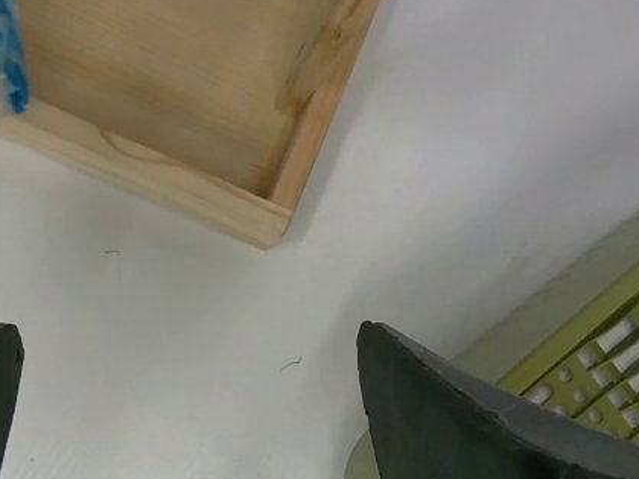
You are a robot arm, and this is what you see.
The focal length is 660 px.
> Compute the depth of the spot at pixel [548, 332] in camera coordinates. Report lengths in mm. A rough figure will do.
Around 333 millimetres.
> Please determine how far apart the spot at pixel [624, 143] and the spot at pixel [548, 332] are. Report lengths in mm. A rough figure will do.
Around 257 millimetres.
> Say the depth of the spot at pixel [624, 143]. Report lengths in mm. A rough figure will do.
Around 534 millimetres.
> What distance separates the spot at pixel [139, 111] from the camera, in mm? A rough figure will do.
Around 428 millimetres.
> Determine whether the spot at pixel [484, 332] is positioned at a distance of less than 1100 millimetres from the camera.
Yes.
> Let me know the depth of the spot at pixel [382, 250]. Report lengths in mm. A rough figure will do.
Around 463 millimetres.
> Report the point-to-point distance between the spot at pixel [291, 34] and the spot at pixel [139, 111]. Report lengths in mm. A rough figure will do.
Around 123 millimetres.
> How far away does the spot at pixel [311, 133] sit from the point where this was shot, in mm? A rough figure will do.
Around 409 millimetres.
